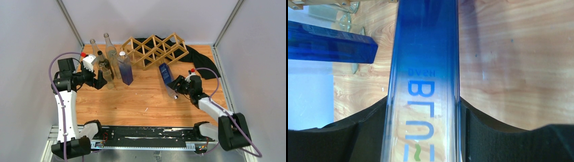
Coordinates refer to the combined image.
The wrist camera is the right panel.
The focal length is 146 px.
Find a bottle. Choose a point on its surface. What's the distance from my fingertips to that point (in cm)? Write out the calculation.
Where the fingertips would meet: at (423, 99), depth ~ 14.9 cm
Bottle: at (425, 64), depth ~ 12.4 cm
Ahead = object depth - fingertip depth = 12.4 - 14.9 = -2.5 cm
Right of the fingertips ~ 0.2 cm
Down from the fingertips ~ -3.3 cm
Straight-line distance = sqrt(ahead**2 + right**2 + down**2) = sqrt((-2.5)**2 + 0.2**2 + (-3.3)**2) = 4.1 cm
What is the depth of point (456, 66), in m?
0.12
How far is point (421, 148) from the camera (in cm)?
10.9
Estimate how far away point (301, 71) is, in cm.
39.8
